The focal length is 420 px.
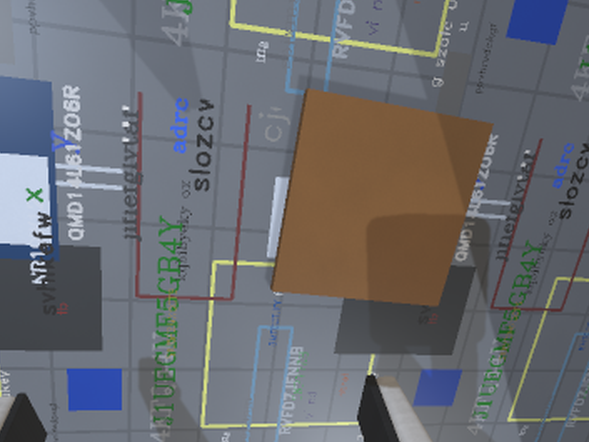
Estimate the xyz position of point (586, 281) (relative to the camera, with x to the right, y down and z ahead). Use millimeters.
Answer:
(127, 30, 204)

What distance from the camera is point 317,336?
17.2cm

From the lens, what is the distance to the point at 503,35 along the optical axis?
17.2 cm

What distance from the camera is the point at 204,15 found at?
0.142m

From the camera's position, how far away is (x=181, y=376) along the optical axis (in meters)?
0.158

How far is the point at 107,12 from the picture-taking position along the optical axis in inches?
5.27

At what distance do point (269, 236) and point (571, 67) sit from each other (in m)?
0.127

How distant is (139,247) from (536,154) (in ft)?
0.513

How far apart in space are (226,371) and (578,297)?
0.161m

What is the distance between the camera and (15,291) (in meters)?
0.136

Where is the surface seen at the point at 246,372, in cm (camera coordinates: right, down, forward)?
(-2.1, 6.4, 16.6)

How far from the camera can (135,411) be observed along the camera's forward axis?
0.508 feet

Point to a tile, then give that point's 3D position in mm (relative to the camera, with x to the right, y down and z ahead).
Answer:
[376,199], at (28, -6, 165)

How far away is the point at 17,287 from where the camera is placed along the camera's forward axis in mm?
136
